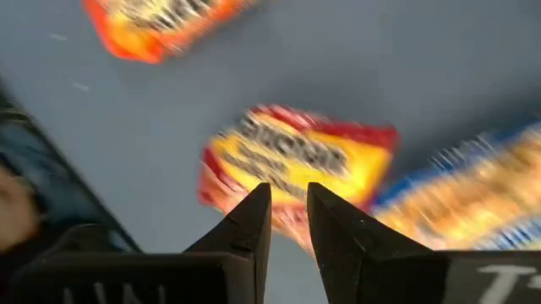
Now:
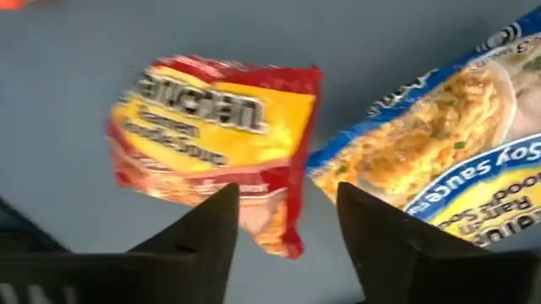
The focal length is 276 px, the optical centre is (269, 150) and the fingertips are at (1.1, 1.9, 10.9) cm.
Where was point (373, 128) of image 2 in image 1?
[435, 178]
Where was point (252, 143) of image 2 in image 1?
[331, 183]
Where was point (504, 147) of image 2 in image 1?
out of view
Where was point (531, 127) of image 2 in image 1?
out of view
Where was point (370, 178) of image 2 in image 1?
[430, 221]
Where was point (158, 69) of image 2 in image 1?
[258, 116]
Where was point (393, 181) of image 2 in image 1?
[450, 225]
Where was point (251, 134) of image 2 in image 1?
[332, 175]
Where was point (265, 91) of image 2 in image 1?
[346, 142]
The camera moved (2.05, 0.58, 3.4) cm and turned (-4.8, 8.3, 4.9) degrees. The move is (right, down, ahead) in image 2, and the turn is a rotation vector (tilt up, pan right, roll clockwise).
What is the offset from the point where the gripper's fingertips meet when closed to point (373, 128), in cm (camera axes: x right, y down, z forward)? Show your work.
In image 1: (435, 178)
Lens distortion: small
Without the rotation = (435, 178) rotated by (4.8, -8.3, -4.9) degrees = (385, 142)
Parallax in y = 142 - 128 = 14 px
Pixels from centre = 142 - 150 = -8 px
Depth = (focal length · move down - pixels from centre · move ahead) / parallax = (276 · 0.58 - (-8) · 3.4) / 14 = (160.08 - (-27.2)) / 14 = 187.28 / 14 = 13.4 cm
Right of the camera = (x - centre x) · depth / focal length = (373 - 269) · 13.4 / 276 = 5.0 cm
Down from the camera = (y - centre y) · depth / focal length = (128 - 150) · 13.4 / 276 = -1.1 cm
Offset = (right, down, depth) - fingertips = (5.0, -1.1, 13.4) - (1.1, 1.9, 10.9) = (3.9, -3.0, 2.5) cm
Would closing now pinch that exact spot? no
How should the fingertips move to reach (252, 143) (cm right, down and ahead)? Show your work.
In image 1: (331, 183)
Lens distortion: small
Without the rotation = (331, 183) rotated by (4.8, -8.3, -4.9) degrees = (291, 156)
Parallax in x = 291 - 252 = 39 px
Pixels from centre = 291 - 269 = 22 px
Depth = (focal length · move right - pixels from centre · move ahead) / parallax = (276 · 2.05 - 22 · 3.4) / 39 = (565.8 - 74.8) / 39 = 491 / 39 = 12.6 cm
Right of the camera = (x - centre x) · depth / focal length = (252 - 269) · 12.6 / 276 = -0.8 cm
Down from the camera = (y - centre y) · depth / focal length = (143 - 150) · 12.6 / 276 = -0.3 cm
Offset = (right, down, depth) - fingertips = (-0.8, -0.3, 12.6) - (1.1, 1.9, 10.9) = (-1.9, -2.2, 1.7) cm
Would closing now pinch that exact spot? no
